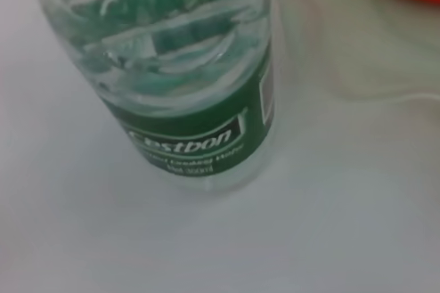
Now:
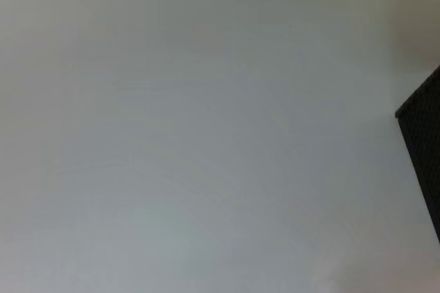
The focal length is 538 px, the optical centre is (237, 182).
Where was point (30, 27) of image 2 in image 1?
out of view
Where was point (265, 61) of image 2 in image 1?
[368, 257]
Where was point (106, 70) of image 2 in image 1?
out of view
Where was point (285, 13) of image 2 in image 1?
[361, 194]
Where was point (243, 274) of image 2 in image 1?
out of view
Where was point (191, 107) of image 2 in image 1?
out of view
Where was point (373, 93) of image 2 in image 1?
out of view
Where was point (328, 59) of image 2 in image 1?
[429, 223]
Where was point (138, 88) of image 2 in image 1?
out of view
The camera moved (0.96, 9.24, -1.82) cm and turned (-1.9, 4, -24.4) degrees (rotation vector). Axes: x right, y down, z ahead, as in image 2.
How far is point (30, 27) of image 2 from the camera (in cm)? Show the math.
Same point in image 1: out of view, so can't triangulate
Depth ≈ 23.1 cm
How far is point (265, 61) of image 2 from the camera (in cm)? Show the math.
Same point in image 1: (368, 257)
Lens distortion: small
Corrected for the turn = (368, 257) rotated by (1.9, -4, 24.4) degrees = (291, 277)
Disparity in y = 277 - 61 = 216 px
Pixels from centre = 277 - 182 = 95 px
Depth = (focal length × move down - pixels from centre × move ahead) / disparity = (538 × 9.24 - 95 × (-1.82)) / 216 = (4971.12 - (-172.9)) / 216 = 5144.02 / 216 = 23.8 cm
